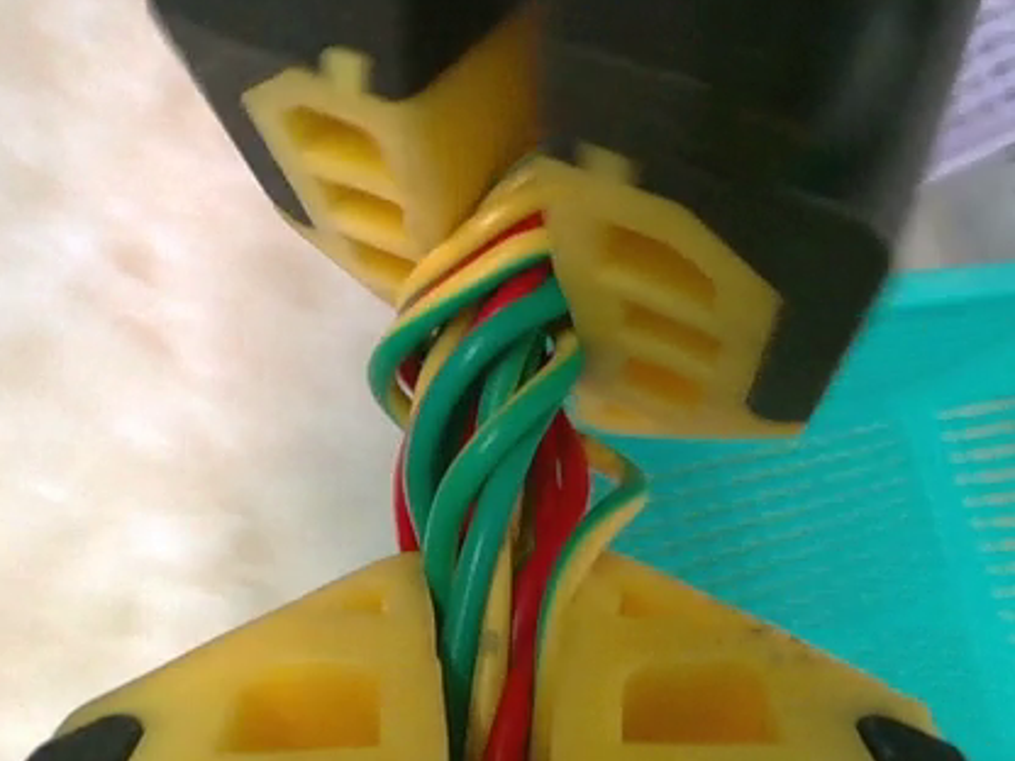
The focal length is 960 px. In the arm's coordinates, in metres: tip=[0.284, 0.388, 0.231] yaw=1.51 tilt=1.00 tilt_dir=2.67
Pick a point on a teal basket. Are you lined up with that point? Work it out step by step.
Teal basket: pixel (989, 520)
Going straight down, the gripper lands at: (80, 658)
Error right in the image ~ 0.395 m
Error up in the image ~ 0.063 m
Image right, in the arm's axes = (cos(yaw), sin(yaw)) = (cos(1.51), sin(1.51)) = (0.061, 0.998)
Image up, in the arm's axes = (-sin(yaw), cos(yaw)) = (-0.998, 0.061)
Move = error right * image right + error up * image up = 0.395 * (0.061, 0.998) + 0.063 * (-0.998, 0.061) = (-0.039, 0.398) m
Target = tip + move = (0.284, 0.388) + (-0.039, 0.398) = (0.245, 0.786) m
Distance to move = sqrt((-0.039)**2 + 0.398**2) = 0.400 m
Lined up (within 0.02 m)? 0.400 >= 0.02, so no
